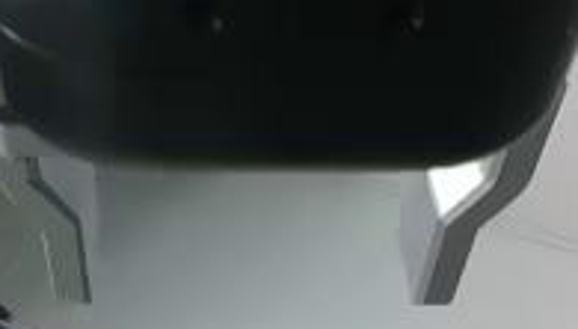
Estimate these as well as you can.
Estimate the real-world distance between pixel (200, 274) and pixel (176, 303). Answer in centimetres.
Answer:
9.4
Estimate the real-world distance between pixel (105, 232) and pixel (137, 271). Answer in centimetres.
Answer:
19.0
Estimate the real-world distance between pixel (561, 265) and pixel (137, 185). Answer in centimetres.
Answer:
97.9
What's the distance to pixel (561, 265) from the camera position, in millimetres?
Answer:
1657
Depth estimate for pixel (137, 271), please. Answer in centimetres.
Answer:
184.3
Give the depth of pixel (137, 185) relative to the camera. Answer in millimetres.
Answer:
2140
